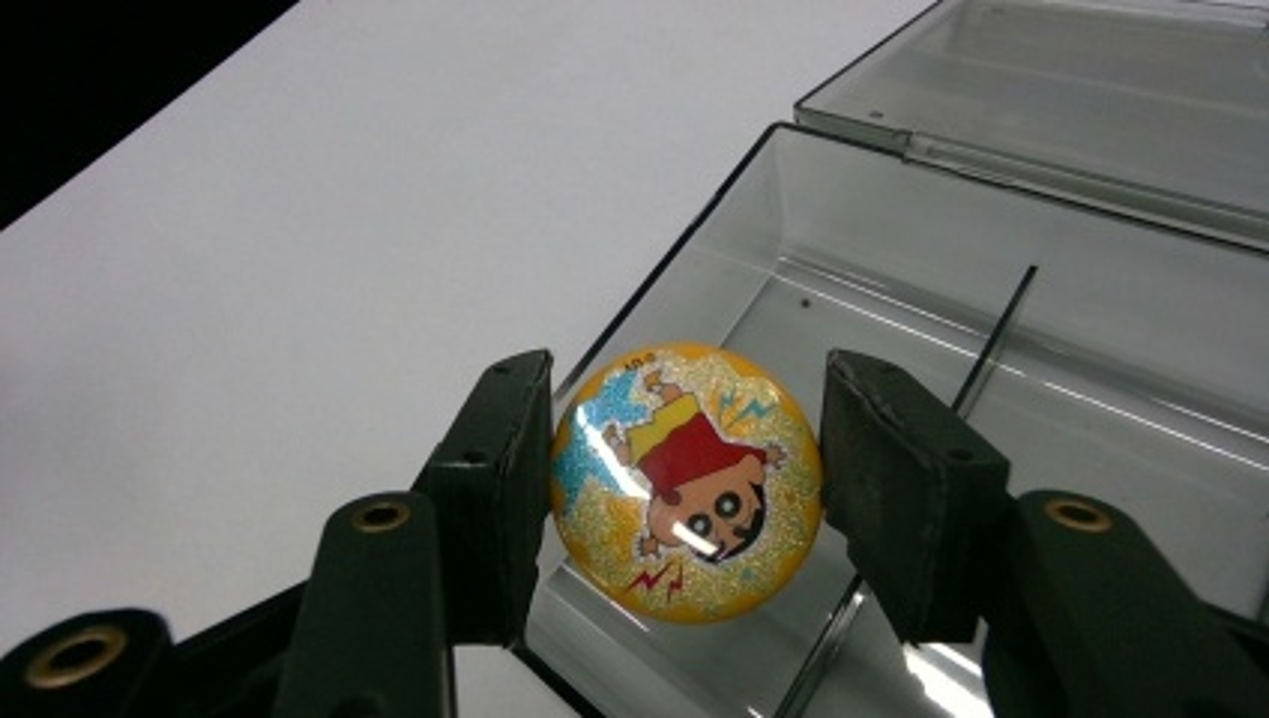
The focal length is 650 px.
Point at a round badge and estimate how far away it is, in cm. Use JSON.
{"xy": [683, 456], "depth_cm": 8.8}
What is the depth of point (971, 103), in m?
0.190
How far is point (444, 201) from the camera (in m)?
0.239
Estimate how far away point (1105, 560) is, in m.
0.058
